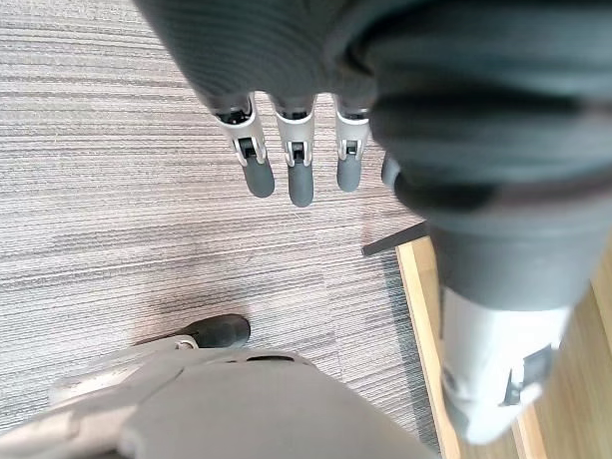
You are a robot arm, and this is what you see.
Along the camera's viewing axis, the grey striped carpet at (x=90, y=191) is 0.499 m out.
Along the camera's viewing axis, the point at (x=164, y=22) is 0.067 m out.
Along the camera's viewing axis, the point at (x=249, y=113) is 0.121 m out.
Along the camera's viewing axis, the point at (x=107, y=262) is 0.486 m out.
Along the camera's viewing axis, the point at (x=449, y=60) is 0.046 m out.
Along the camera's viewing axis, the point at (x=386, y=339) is 0.607 m out.
